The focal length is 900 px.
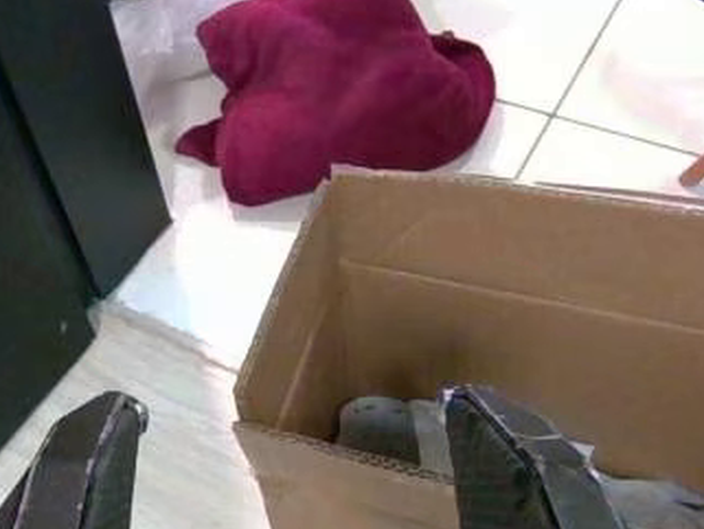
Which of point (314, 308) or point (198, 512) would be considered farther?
point (198, 512)

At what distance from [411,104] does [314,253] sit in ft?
1.697

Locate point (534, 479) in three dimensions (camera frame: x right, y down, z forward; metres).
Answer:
(0.017, 0.020, 0.085)

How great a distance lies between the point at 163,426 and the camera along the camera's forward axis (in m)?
0.886

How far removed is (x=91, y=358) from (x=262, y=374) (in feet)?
1.711

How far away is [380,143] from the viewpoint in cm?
102.5

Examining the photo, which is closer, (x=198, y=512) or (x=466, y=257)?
(x=466, y=257)

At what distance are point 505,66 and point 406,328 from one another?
64.8 centimetres

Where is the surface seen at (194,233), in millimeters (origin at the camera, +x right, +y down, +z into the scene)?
(-186, -36, 1041)

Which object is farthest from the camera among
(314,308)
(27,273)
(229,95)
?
(229,95)

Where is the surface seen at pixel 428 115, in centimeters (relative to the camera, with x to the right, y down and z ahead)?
(8.3, -16.6, 103.3)

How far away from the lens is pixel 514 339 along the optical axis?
2.016ft

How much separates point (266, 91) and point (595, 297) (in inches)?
22.28

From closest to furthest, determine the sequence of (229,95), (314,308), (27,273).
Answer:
(314,308) → (27,273) → (229,95)

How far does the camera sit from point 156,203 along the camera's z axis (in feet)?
3.276

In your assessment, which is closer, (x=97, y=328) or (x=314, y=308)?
(x=314, y=308)

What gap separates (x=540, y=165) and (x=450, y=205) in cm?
57.5

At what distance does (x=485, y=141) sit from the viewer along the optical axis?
1117mm

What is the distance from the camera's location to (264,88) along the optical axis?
1030 millimetres

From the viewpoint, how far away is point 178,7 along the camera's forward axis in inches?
41.34

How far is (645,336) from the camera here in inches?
22.68

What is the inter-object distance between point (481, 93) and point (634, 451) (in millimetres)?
546

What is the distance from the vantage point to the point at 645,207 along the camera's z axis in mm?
506
